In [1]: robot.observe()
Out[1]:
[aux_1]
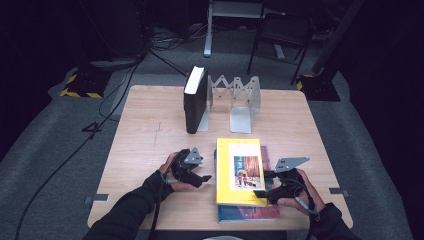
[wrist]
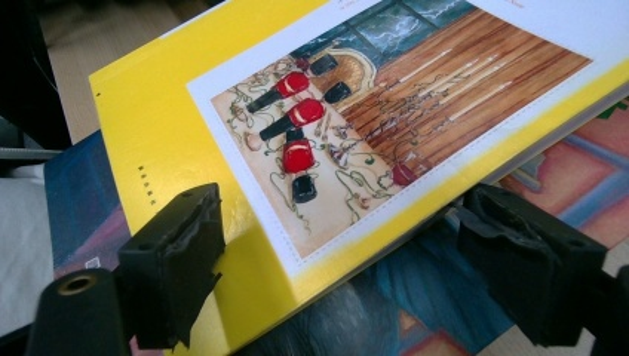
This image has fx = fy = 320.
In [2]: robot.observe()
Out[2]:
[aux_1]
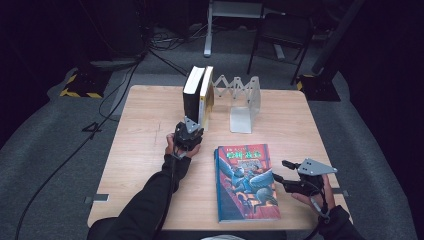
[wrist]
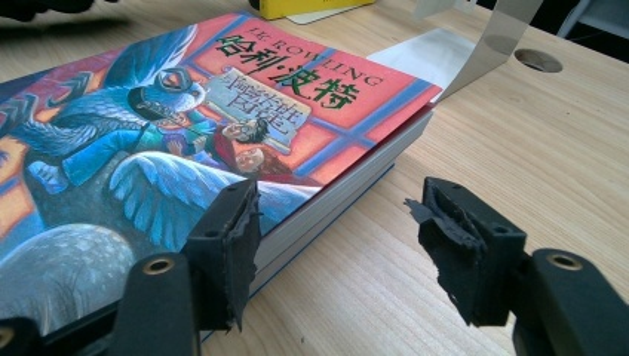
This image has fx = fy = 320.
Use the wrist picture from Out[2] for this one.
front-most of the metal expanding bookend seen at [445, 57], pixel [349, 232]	pixel [349, 232]
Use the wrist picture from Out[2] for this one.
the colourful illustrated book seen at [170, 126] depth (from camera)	15.5 cm
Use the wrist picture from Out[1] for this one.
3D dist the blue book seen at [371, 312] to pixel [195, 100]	10.6 cm
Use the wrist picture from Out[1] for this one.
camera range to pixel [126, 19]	28.3 cm
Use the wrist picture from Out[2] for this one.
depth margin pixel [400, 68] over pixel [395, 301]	14.2 cm
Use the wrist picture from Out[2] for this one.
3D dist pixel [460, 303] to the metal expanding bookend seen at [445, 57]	30.6 cm
